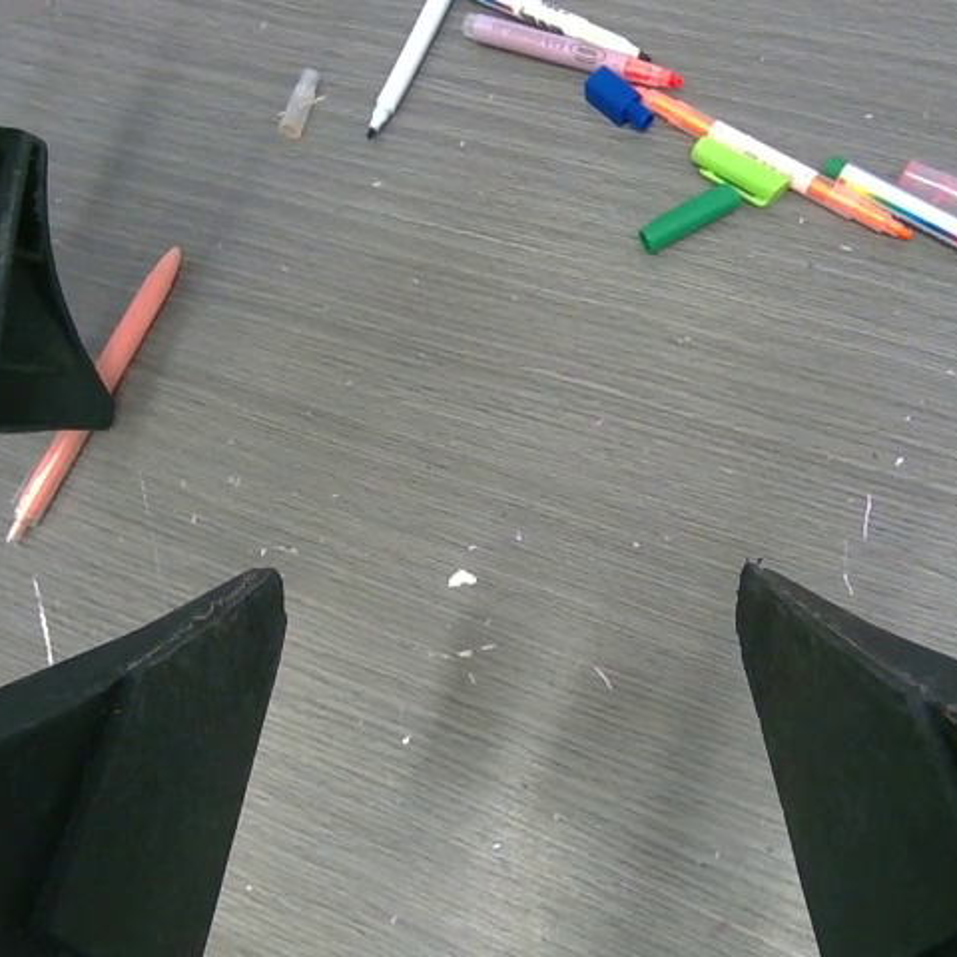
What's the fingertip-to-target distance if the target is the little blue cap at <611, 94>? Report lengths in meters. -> 0.269
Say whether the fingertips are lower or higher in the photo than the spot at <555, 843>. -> higher
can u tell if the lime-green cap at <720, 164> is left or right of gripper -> right
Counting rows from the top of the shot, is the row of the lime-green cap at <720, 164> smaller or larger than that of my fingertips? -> smaller
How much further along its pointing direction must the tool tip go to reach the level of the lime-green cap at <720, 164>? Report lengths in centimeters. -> 22.8
